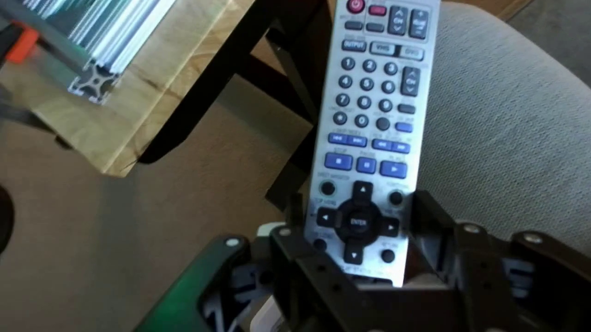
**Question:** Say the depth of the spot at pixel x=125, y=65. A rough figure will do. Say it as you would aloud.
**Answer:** Thirty-five centimetres

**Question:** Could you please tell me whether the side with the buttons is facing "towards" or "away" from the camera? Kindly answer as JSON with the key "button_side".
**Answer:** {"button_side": "towards"}

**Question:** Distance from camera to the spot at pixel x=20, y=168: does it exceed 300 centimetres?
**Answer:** No

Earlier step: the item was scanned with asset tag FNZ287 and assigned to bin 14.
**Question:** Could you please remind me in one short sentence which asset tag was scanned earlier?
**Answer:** The asset tag scanned earlier was FNZ287.

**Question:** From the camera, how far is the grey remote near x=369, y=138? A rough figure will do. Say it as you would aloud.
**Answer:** Seventeen centimetres

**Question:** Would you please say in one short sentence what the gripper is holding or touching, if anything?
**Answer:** The gripper appears to be holding a silver remote control.

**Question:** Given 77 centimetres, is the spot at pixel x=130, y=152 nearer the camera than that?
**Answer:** Yes

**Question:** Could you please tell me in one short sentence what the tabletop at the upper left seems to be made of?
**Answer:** The tabletop seems to be made of wood.

